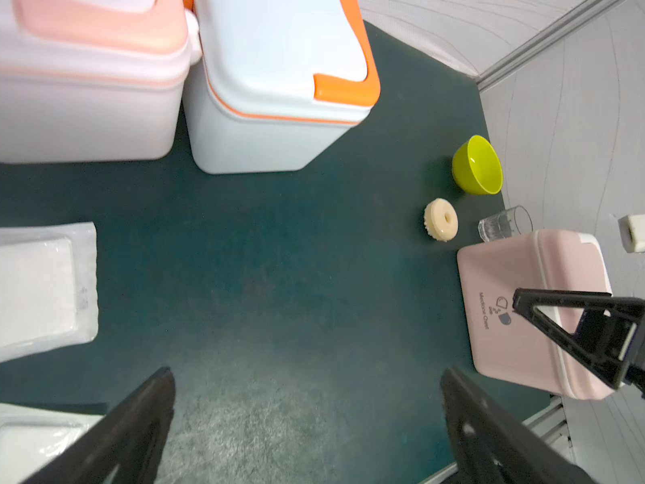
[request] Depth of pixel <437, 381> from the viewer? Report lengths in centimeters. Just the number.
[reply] 43.3
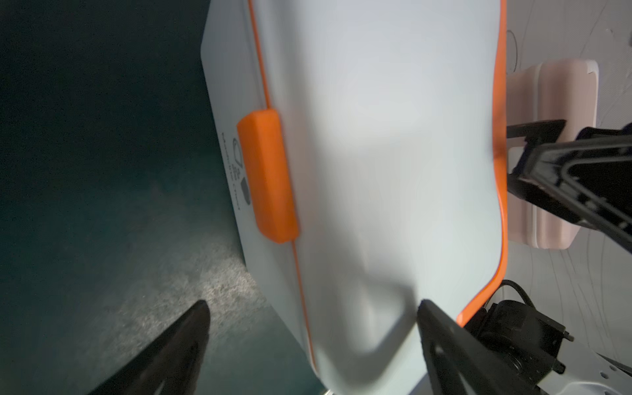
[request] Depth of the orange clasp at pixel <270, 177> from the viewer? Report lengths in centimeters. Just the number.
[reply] 7.9
